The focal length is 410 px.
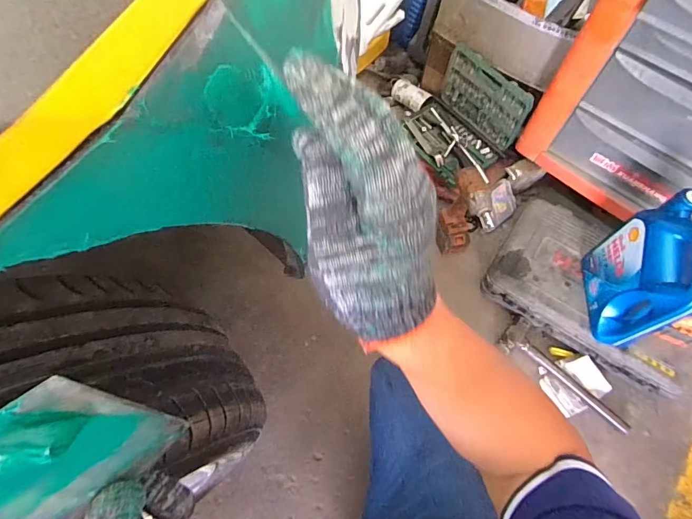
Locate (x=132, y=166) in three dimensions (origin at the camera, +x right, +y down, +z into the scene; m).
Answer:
(-0.093, -0.041, 0.178)

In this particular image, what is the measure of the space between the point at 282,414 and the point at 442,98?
102.8 centimetres

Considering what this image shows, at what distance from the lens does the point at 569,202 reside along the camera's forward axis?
121.6cm

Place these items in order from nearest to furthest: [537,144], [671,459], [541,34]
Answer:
1. [671,459]
2. [541,34]
3. [537,144]

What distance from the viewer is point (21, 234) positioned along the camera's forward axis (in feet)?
0.50

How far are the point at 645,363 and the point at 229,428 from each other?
0.91 metres

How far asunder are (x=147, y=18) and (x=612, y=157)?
107.7 cm

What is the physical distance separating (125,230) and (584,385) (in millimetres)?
1046

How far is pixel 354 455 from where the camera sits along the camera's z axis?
85.2 centimetres

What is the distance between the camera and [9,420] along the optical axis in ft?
0.54

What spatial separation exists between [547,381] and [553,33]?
32.29 inches

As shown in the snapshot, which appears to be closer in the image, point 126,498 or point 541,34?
point 126,498

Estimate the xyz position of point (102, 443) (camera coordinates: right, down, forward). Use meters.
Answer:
(-0.126, 0.095, 0.210)

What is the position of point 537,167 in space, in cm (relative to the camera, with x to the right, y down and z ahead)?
(53.4, -25.6, 113.1)

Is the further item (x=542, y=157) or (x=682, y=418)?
(x=542, y=157)

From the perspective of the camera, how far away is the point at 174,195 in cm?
20.9

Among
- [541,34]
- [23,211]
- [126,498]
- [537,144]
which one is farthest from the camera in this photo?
[537,144]

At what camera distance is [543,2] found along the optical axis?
1.07 meters

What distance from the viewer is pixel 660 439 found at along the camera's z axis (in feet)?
2.88

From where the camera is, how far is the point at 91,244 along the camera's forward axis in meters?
0.18

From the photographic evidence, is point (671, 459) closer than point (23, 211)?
No

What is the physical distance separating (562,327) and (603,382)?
6.12 inches

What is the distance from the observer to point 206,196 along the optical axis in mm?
234
